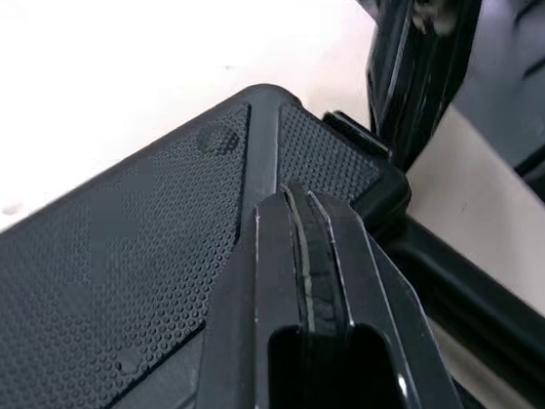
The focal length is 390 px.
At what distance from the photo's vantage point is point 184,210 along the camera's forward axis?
0.351 feet

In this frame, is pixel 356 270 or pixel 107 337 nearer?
pixel 356 270

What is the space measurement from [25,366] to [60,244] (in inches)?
1.29

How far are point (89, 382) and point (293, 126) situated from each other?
0.09 meters

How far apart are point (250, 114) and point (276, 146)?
0.02m

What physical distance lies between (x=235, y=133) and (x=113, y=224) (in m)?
0.04

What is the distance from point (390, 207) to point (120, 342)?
0.247 feet

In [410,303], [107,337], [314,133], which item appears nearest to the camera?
[410,303]

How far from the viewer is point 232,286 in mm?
63

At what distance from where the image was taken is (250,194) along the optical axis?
0.10 m

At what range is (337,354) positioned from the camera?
0.06m

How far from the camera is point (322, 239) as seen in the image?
0.220 ft

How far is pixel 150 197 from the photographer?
0.11 m

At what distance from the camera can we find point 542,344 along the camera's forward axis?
92 mm

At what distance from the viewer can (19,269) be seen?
4.01 inches

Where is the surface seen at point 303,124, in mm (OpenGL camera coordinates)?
(10, 25, -119)

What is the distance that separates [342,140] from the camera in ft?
0.38

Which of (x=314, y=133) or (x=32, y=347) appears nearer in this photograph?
(x=32, y=347)

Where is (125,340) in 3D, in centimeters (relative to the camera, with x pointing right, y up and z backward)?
(-3.3, -3.0, -8.5)

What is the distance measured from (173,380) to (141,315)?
1.8 centimetres

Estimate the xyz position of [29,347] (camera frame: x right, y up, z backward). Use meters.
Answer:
(-0.056, -0.033, -0.087)

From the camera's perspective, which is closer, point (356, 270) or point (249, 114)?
point (356, 270)

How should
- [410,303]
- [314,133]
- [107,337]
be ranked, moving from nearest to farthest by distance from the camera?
[410,303] → [107,337] → [314,133]
